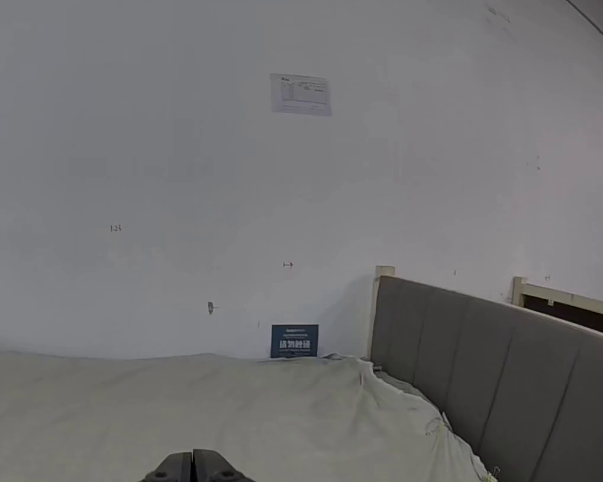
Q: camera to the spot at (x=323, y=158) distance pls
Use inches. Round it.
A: The spot at (x=323, y=158) has a depth from the camera of 49 in.
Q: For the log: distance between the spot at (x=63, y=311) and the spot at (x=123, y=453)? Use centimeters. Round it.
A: Measured point to point, the spot at (x=63, y=311) and the spot at (x=123, y=453) are 76 cm apart.
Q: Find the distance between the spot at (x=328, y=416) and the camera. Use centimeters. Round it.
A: The camera is separated from the spot at (x=328, y=416) by 70 cm.
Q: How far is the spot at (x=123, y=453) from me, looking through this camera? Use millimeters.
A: The spot at (x=123, y=453) sits 465 mm from the camera.
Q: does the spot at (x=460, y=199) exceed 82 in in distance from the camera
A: nope
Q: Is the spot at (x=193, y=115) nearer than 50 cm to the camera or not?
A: nope
